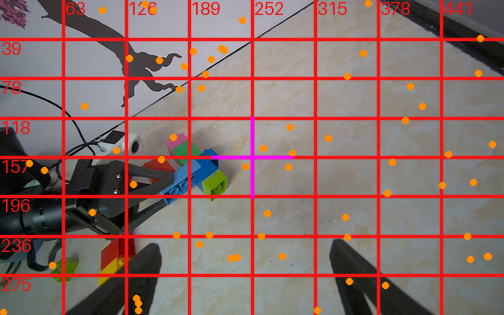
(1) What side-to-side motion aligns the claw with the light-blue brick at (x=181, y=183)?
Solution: left 9.4 centimeters
